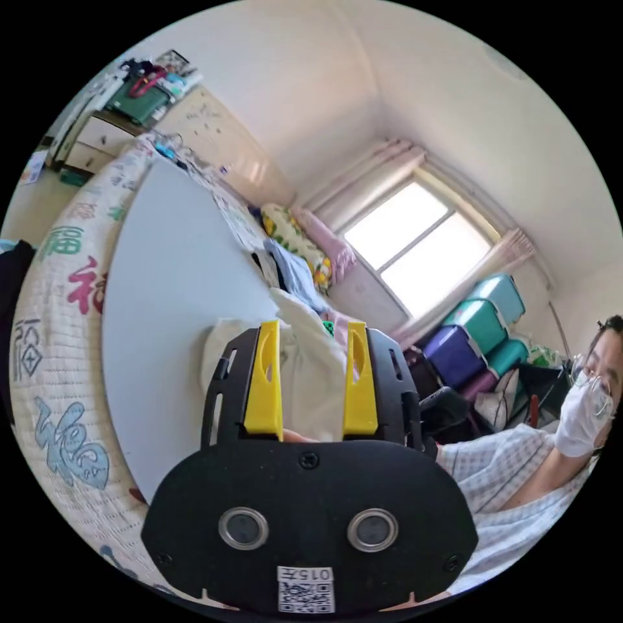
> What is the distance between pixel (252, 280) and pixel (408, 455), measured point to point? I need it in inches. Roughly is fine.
22 in.
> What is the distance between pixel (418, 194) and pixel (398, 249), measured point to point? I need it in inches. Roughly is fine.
36 in.
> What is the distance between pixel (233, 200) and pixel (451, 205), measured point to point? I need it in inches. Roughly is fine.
96 in.
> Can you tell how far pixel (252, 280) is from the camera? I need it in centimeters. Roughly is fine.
53 cm.
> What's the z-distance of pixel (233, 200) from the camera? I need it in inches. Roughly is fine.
51 in.
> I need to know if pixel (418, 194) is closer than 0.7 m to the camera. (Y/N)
N.
